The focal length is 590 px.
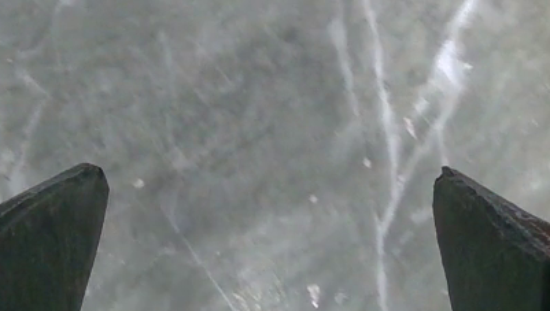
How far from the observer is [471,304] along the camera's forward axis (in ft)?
0.388

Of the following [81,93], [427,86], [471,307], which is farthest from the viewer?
[427,86]

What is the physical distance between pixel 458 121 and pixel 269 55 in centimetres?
7.5

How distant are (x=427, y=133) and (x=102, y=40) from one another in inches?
4.60

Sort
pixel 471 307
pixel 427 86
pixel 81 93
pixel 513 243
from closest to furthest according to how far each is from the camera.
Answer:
pixel 513 243
pixel 471 307
pixel 81 93
pixel 427 86

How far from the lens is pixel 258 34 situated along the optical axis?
7.75 inches

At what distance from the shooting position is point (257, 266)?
20.6 cm

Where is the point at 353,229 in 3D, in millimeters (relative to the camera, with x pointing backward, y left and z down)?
(-212, -28, 26)

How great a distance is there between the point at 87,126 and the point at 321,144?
0.255ft

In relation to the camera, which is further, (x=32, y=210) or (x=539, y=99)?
(x=539, y=99)

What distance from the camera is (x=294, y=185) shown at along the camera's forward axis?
205 mm

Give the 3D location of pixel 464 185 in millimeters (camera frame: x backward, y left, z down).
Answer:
(-126, -40, 6)

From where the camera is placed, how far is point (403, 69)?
0.209 metres

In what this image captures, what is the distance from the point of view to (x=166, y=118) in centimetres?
19.4

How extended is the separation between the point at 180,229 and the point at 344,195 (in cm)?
5.8

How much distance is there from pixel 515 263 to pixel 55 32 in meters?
0.149

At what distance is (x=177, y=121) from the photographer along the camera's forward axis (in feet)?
0.638

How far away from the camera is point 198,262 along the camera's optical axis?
0.661 ft

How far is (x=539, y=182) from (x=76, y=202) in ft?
0.569

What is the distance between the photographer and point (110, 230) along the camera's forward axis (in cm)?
19.4

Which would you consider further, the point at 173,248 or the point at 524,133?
the point at 524,133

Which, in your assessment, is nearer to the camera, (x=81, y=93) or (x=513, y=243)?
(x=513, y=243)

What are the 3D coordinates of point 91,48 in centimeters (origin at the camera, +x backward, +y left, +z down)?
(-18.6, 5.8, -3.4)
